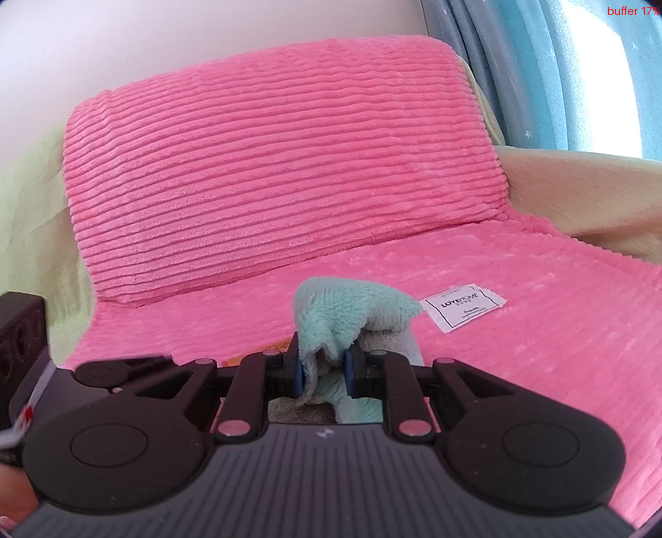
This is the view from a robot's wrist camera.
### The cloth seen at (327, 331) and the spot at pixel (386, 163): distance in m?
0.461

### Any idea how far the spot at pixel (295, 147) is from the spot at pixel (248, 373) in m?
0.483

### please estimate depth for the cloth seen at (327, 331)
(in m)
0.115

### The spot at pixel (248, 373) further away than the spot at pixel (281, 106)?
No.

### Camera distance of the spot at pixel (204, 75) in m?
0.445

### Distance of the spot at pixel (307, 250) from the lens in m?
0.513

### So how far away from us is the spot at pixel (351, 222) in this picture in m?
0.518

